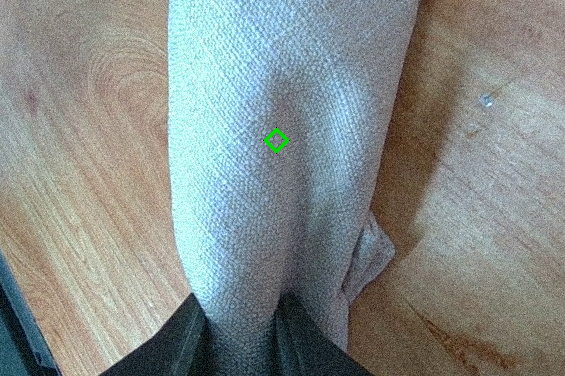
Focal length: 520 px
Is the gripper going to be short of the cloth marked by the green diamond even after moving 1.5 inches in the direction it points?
No

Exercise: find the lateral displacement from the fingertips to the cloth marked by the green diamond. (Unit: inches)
Right by 0.4 inches

